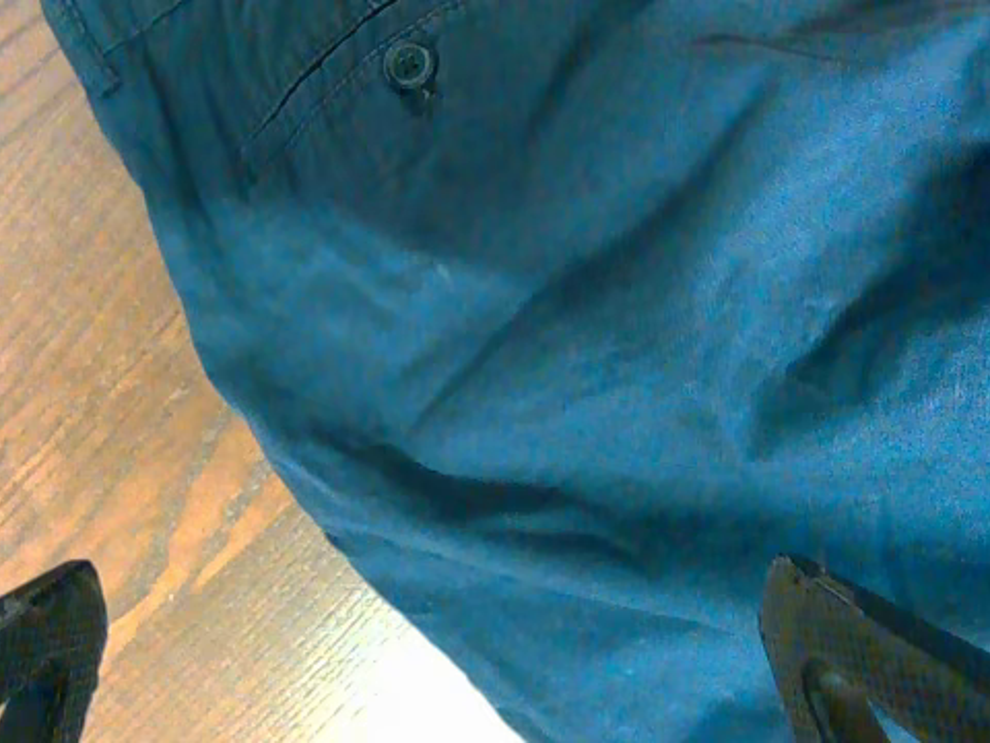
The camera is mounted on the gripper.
Operator: right of the claw: the navy garment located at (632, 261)? Answer yes or no.
Robot: yes
Operator: please estimate depth for the navy garment
I need it in centimetres. A rough figure will do. Digits only.
Robot: 18
